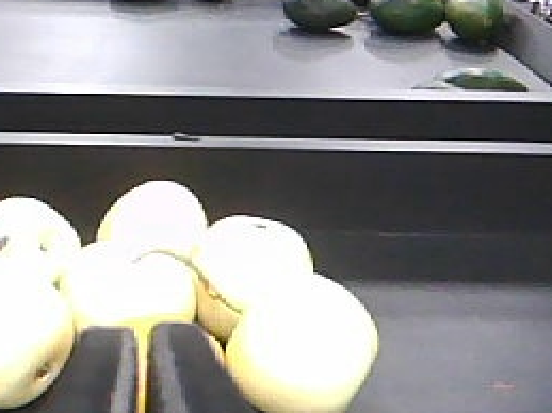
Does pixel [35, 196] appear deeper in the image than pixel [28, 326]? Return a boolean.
true
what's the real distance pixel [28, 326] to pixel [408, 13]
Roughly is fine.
approximately 91 centimetres
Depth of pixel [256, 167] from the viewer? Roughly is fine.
approximately 81 centimetres
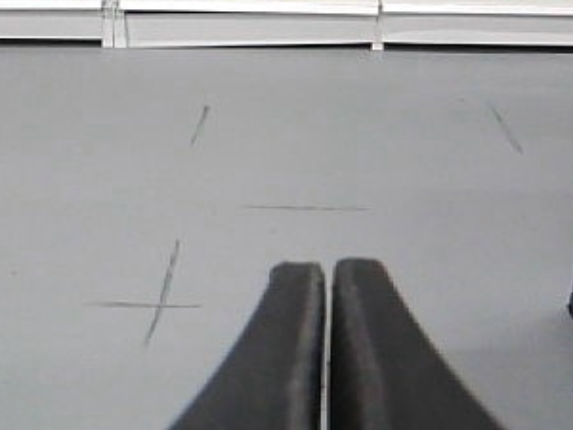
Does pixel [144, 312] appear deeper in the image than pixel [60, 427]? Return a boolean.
true
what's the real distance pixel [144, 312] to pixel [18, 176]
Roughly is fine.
approximately 69 centimetres
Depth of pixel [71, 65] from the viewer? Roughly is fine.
approximately 301 centimetres
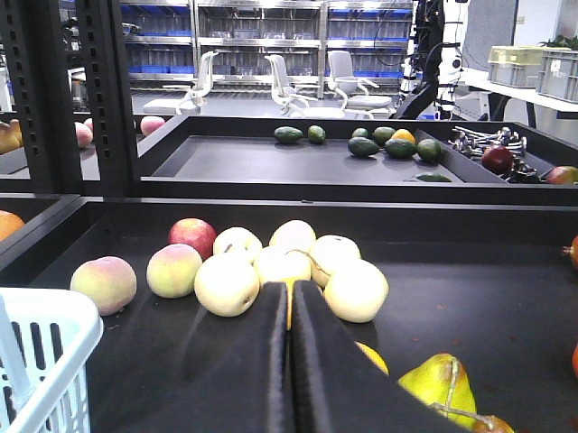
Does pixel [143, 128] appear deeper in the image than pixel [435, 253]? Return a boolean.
true
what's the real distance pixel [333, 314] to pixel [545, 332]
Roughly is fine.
approximately 60 centimetres
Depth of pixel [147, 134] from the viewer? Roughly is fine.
approximately 151 centimetres
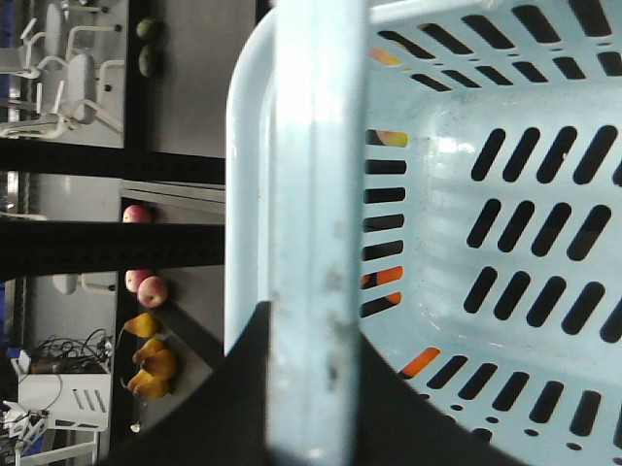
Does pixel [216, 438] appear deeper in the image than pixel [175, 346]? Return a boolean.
false
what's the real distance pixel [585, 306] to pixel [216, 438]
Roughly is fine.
approximately 26 centimetres
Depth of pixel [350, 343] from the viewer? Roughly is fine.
approximately 7 centimetres
